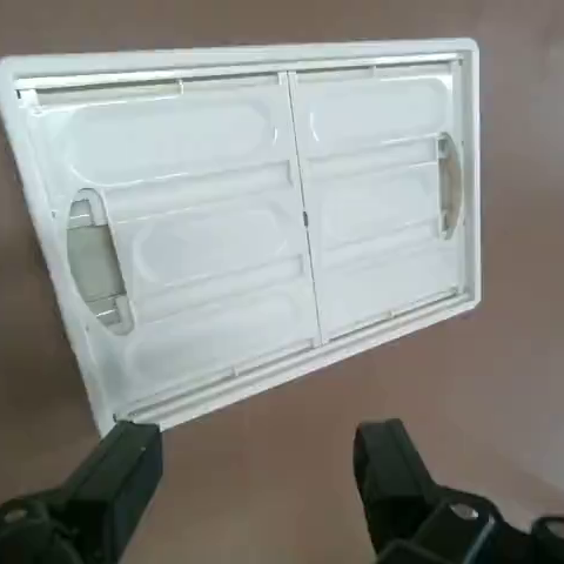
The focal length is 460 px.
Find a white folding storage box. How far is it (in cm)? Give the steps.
Location: (252, 223)
Edge pixels: (234, 48), (249, 397)
Apparent size = √((249 − 234)² + (397 − 48)²) = 349 px
True size ≈ 28.1 cm
Depth = focal length × true size / apparent size = 460 × 28.1 / 349 = 37.0 cm
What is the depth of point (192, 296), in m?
0.37
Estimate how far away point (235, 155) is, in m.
0.36
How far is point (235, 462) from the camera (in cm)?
46.4
